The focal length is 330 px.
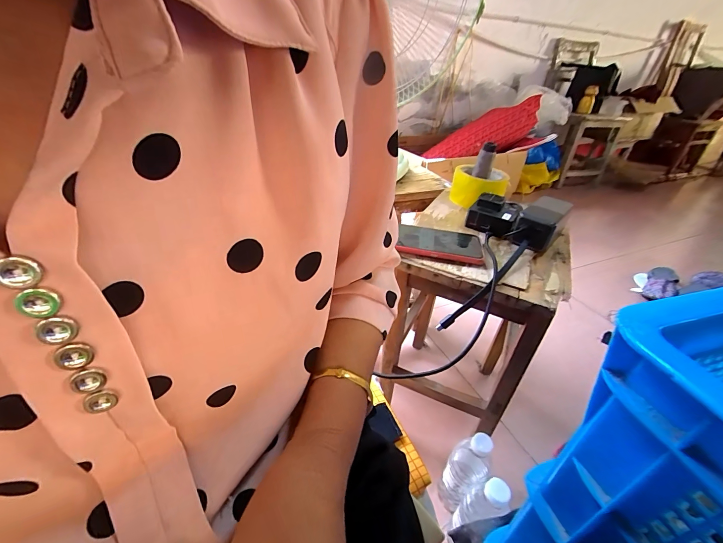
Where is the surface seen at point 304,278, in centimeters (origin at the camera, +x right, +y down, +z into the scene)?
(-3.2, 0.4, 18.4)

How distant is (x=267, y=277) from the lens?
172mm

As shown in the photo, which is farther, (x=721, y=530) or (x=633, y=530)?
(x=633, y=530)

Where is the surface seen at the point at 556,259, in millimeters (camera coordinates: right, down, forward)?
(289, -17, 486)

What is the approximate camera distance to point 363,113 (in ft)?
0.680

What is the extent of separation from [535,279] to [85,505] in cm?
47.3

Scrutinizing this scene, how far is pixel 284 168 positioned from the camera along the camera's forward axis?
16.1 cm

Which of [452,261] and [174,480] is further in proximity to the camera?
[452,261]

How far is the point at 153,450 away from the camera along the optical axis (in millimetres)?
183

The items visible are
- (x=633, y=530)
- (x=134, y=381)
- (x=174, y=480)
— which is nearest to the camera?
(x=134, y=381)

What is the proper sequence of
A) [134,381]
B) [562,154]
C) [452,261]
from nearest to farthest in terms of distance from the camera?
[134,381]
[452,261]
[562,154]

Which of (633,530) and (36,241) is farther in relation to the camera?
(633,530)

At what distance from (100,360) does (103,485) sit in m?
0.084

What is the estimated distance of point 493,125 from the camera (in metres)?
1.769

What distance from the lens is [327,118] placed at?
160mm

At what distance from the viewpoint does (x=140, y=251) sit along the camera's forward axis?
5.35 inches

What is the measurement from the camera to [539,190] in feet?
7.711

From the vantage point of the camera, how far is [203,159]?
140 mm

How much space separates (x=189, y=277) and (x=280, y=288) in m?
0.045

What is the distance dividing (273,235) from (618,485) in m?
0.299

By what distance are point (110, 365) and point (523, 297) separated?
0.405m

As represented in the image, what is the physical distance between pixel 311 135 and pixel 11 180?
11.0cm

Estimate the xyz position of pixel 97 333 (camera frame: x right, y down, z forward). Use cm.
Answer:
(-10.7, 2.5, 13.4)
